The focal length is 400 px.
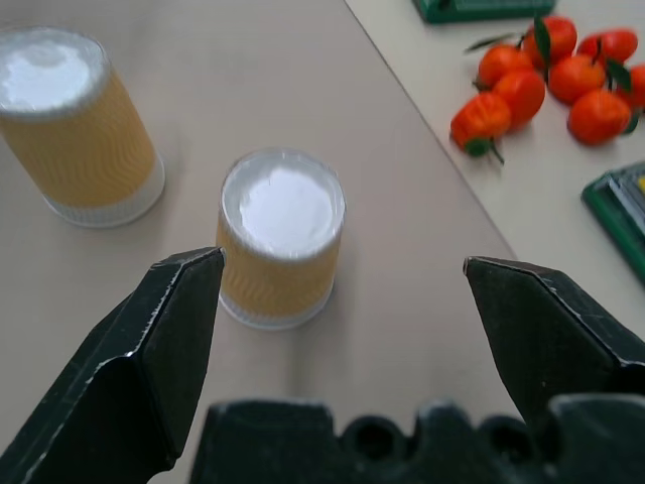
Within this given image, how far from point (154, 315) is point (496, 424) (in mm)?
52

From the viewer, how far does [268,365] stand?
0.682 ft

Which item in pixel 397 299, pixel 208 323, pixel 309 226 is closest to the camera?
pixel 208 323

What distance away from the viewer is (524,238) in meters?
0.271

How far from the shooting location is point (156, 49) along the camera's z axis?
29.2cm

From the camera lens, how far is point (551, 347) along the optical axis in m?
0.070

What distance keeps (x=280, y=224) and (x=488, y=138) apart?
18.5cm

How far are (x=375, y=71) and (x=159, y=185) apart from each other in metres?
0.194

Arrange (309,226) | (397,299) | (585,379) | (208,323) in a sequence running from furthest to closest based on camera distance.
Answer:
(397,299) → (309,226) → (208,323) → (585,379)

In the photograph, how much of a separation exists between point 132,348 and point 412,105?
0.299 metres

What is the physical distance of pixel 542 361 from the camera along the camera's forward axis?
0.072m

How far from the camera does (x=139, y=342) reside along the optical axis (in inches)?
2.29

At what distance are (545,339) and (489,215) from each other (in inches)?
8.71

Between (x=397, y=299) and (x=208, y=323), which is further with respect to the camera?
(x=397, y=299)

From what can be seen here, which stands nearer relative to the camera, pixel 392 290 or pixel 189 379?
pixel 189 379

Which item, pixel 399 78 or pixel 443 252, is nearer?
pixel 443 252

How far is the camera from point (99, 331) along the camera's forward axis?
6.2 centimetres

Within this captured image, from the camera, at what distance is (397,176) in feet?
0.909

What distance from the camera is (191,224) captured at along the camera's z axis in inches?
9.38

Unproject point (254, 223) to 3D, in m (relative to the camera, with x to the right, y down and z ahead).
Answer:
(-0.025, -0.007, 0.161)

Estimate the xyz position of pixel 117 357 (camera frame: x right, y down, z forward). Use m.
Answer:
(-0.028, 0.017, 0.056)

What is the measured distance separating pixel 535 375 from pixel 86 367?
0.076 meters

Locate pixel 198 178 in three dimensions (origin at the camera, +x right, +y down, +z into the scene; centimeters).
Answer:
(-7.6, -3.9, 25.2)
